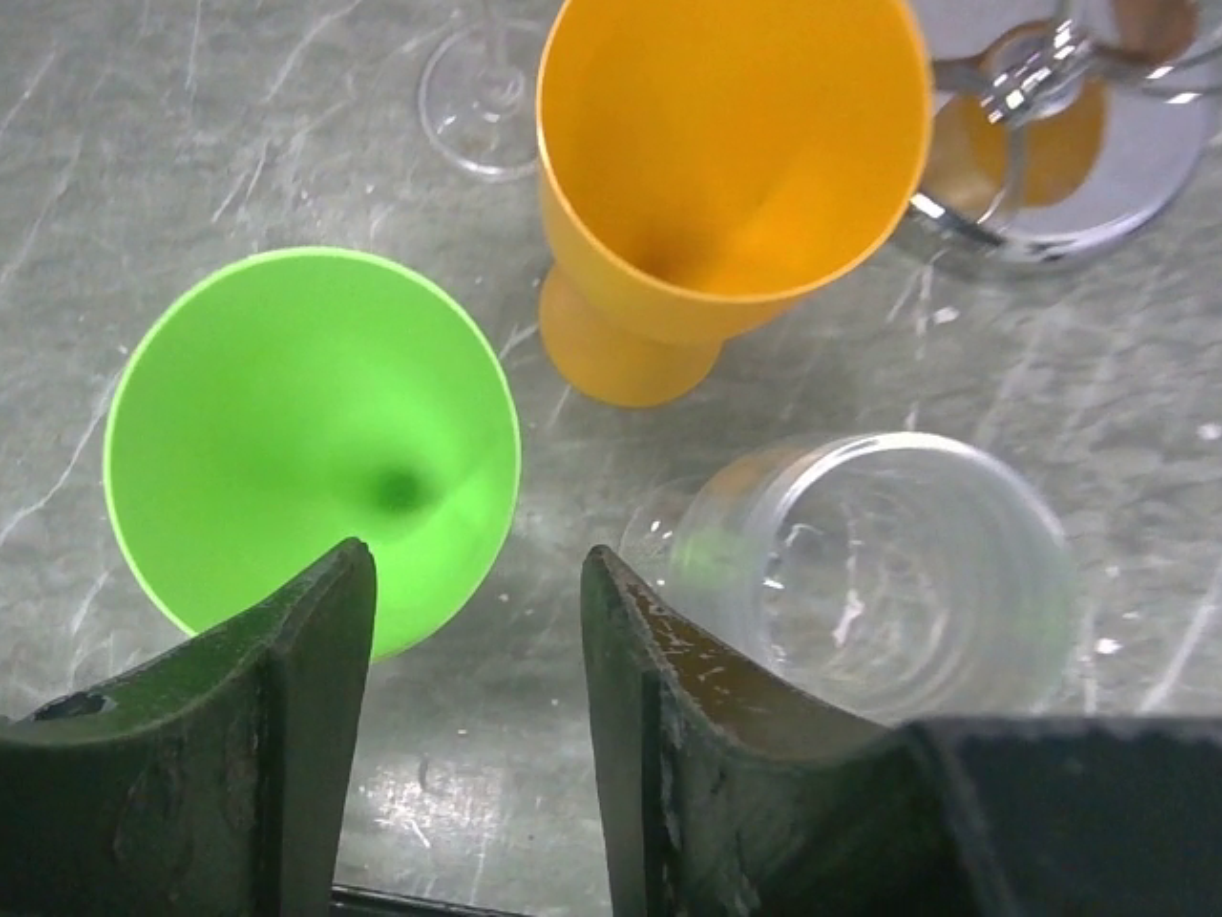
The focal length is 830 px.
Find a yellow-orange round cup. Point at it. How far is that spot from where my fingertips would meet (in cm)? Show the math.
Where the fingertips would meet: at (475, 560), depth ≈ 14.9 cm
Yellow-orange round cup: at (734, 109), depth ≈ 21.4 cm
Forward = object depth − fingertip depth = 21.4 − 14.9 = 6.5 cm
Right of the fingertips ≈ 6.5 cm
Down from the fingertips ≈ -11.0 cm
Straight-line distance = √(forward² + right² + down²) = √(6.5² + 6.5² + (-11.0)²) = 14.3 cm
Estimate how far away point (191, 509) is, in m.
0.183
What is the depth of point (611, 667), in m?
0.111
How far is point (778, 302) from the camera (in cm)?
16.7
